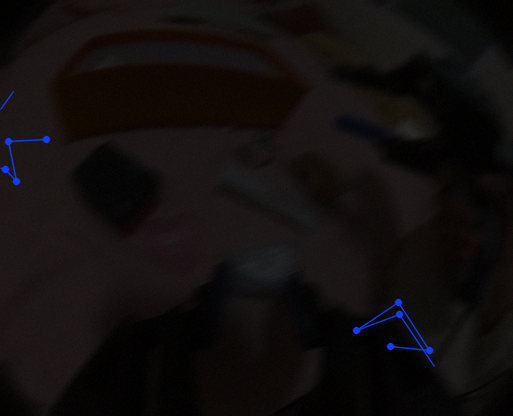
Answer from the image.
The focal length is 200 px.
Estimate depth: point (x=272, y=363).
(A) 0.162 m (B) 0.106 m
B
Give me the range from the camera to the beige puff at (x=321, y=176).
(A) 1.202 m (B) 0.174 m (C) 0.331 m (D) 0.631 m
B
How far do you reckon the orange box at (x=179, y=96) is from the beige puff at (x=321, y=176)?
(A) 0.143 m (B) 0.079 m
A
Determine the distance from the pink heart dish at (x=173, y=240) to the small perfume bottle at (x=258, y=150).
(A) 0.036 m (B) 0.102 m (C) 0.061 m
B
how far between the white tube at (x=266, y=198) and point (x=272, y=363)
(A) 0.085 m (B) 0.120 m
B
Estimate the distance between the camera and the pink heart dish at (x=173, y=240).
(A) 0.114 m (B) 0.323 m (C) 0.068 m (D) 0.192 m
A
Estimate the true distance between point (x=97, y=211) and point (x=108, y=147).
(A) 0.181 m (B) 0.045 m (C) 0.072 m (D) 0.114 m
B
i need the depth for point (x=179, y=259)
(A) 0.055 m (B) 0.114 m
B
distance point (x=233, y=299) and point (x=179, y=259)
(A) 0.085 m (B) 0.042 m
B
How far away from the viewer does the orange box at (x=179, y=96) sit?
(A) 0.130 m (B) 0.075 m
A
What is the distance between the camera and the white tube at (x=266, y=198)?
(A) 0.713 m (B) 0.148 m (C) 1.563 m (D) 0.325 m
B
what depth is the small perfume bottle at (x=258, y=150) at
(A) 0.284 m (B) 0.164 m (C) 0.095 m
B
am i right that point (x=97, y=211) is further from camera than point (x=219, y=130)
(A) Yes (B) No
B
